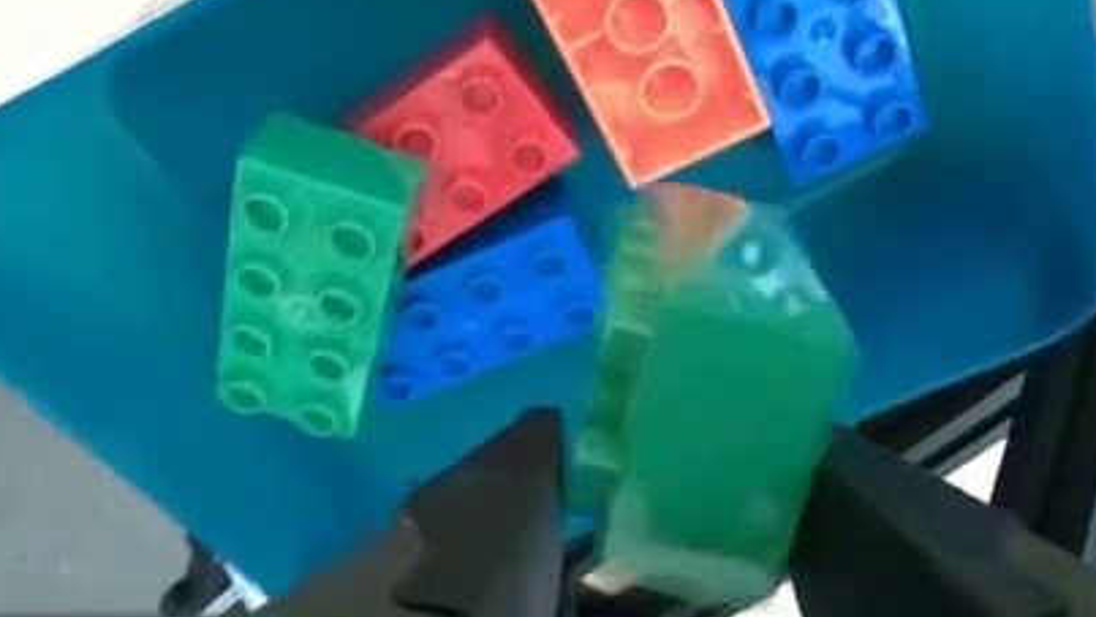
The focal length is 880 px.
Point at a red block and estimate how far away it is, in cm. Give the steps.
Pixel: (450, 134)
Edges: (413, 82), (499, 211)
Apparent size = √((499 − 413)² + (211 − 82)²) = 155 px
Real size ≈ 3.2 cm
Distance = focal length × real size / apparent size = 880 × 3.2 / 155 = 18.2 cm
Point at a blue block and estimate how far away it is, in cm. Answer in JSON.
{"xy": [828, 1], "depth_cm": 16.7}
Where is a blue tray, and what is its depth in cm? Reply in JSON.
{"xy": [1002, 199], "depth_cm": 17.9}
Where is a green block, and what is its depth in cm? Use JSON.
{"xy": [716, 403], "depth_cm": 8.3}
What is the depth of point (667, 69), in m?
0.164
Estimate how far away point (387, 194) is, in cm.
16.3
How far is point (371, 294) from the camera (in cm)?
17.4
